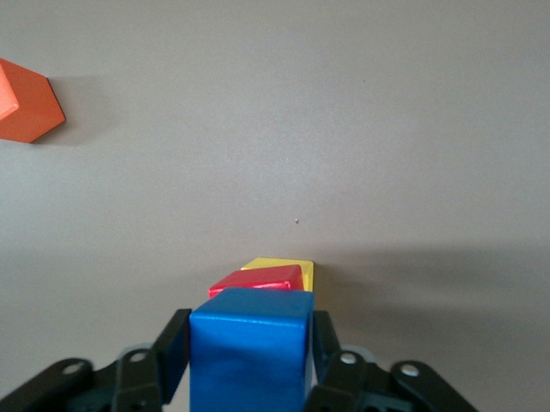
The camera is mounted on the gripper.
Can the camera see the blue cube right now? Reply YES or NO.
YES

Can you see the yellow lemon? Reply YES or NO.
NO

Give the pixel coordinates of a red cube.
column 256, row 281

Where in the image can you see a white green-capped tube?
not in frame

Say the depth of the point at column 459, row 348. I need it in inches. Spell it out.
ten inches

